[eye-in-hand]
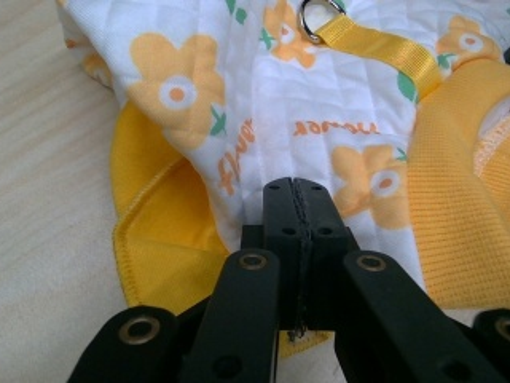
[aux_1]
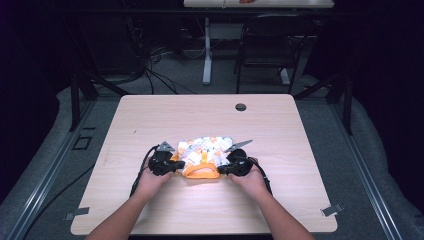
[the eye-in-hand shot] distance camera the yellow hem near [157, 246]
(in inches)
3.7 inches.
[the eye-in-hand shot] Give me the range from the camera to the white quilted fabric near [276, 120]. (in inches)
4.3 inches.
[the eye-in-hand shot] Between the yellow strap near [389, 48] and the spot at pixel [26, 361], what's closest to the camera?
The spot at pixel [26, 361].
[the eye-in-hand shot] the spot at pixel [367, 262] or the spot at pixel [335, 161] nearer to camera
The spot at pixel [367, 262].
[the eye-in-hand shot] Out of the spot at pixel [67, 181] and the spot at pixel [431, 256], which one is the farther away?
The spot at pixel [67, 181].
